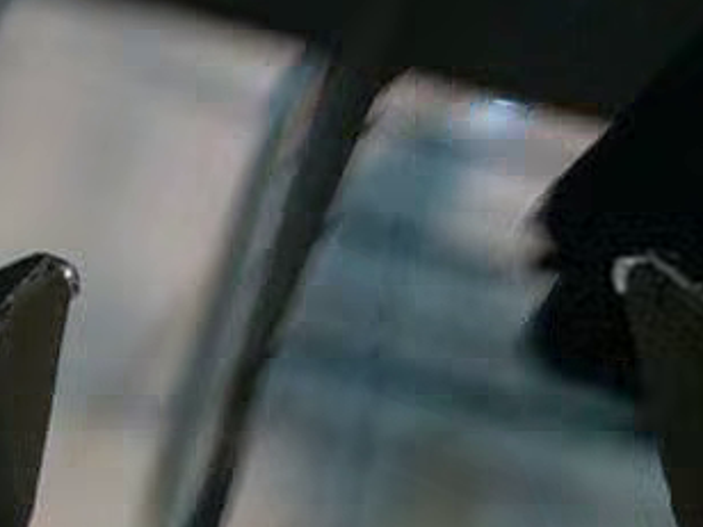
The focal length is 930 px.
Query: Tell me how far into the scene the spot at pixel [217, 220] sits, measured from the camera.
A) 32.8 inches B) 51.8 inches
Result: A
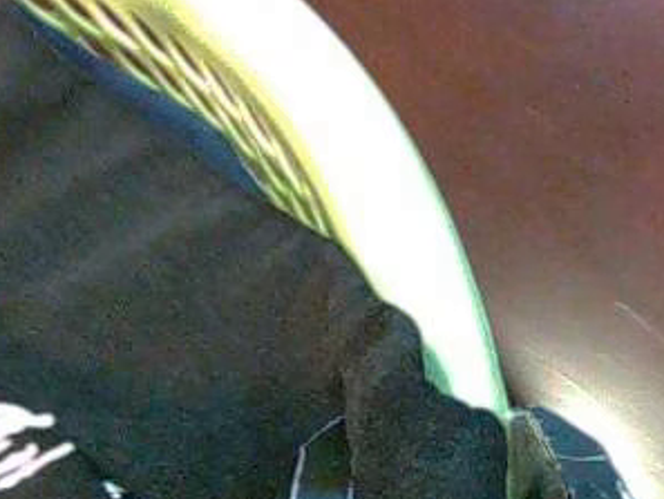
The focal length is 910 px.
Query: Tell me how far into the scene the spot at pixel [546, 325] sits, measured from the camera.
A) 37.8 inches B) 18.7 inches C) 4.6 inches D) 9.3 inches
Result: D
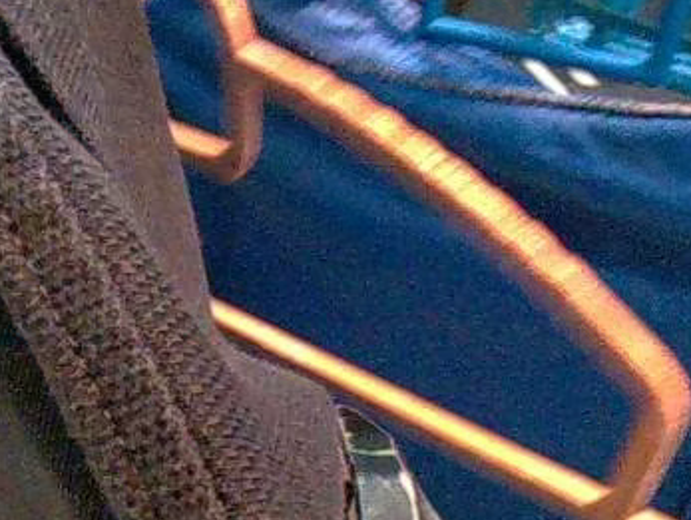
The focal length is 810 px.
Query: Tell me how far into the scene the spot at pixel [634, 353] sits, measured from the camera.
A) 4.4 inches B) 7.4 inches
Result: B
